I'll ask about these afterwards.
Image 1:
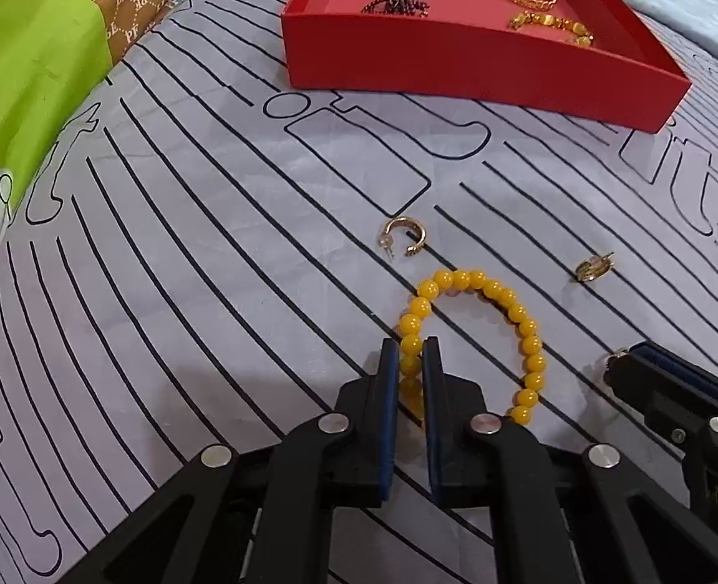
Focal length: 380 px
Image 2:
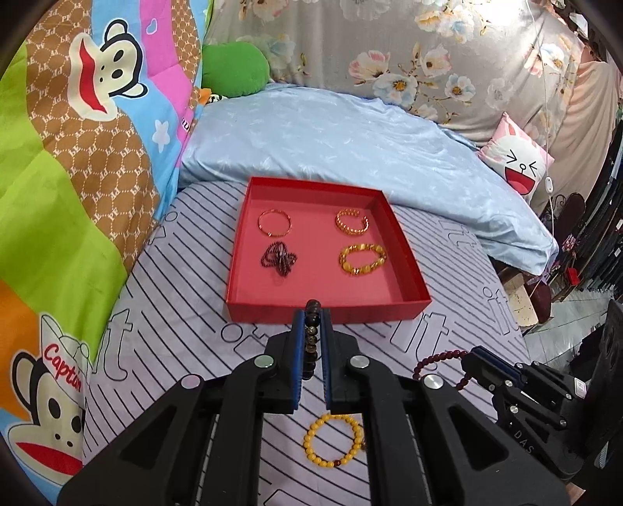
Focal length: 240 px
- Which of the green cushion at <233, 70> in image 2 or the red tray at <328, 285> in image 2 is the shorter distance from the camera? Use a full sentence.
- Of the green cushion at <233, 70> in image 2 and the red tray at <328, 285> in image 2, the one in front from the camera's view is the red tray.
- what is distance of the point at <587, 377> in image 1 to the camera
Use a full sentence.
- The point at <587, 377> in image 1 has a depth from the camera of 13.3 cm.
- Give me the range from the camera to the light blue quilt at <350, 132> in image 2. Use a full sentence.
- Measured from the camera, the light blue quilt at <350, 132> in image 2 is 65.0 cm away.
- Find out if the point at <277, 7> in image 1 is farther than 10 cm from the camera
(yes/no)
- Yes.
